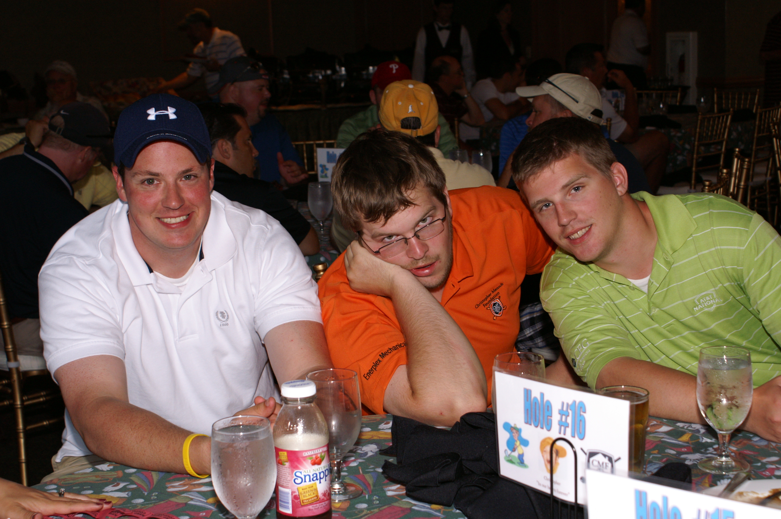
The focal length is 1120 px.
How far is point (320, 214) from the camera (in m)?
3.39
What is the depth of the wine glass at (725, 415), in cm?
168.0
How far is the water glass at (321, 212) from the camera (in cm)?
343.0
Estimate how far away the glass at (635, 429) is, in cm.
157.9
